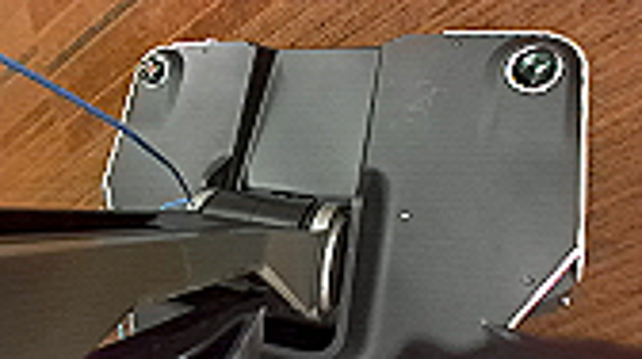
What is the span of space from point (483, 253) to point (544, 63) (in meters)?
0.224

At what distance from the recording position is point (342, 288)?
0.357 meters

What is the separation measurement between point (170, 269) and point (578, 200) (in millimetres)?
397

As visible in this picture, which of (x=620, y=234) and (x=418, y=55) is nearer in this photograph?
(x=418, y=55)

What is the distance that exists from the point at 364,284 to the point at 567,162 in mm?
257

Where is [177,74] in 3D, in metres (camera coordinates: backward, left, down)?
(-0.553, 0.228, -0.169)

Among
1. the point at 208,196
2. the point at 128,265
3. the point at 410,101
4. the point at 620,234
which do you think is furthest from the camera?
the point at 620,234

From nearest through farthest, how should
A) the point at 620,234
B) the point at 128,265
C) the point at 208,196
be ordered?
the point at 128,265
the point at 208,196
the point at 620,234

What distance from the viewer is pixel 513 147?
1.277 ft

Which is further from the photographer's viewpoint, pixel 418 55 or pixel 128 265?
pixel 418 55

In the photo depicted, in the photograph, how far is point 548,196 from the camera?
1.217 ft

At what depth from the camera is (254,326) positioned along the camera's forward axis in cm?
14.0

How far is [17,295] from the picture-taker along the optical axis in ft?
0.392

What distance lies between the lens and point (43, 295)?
127 mm

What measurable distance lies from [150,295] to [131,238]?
0.096 ft

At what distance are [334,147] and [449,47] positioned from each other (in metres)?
0.192

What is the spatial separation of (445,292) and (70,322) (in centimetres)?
34.2

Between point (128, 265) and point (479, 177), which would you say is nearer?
point (128, 265)

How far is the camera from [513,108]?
397 mm

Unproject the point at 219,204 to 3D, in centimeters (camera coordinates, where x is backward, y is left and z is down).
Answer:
(-36.2, 10.5, 2.6)

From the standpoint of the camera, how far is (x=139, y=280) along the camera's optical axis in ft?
0.524

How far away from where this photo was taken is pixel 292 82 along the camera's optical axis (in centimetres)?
53.2

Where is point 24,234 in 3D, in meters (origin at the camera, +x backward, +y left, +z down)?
(-0.136, 0.116, 0.022)
